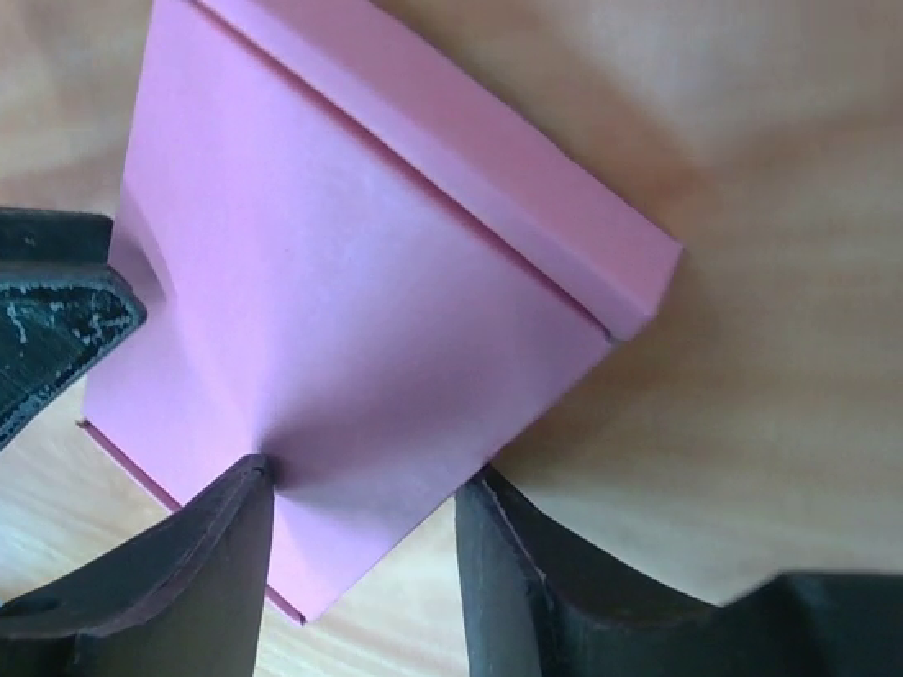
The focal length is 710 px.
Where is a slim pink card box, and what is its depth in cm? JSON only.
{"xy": [395, 271], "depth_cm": 10.3}
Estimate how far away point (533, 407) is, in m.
0.104
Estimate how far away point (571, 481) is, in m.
0.136
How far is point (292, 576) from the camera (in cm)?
16.5
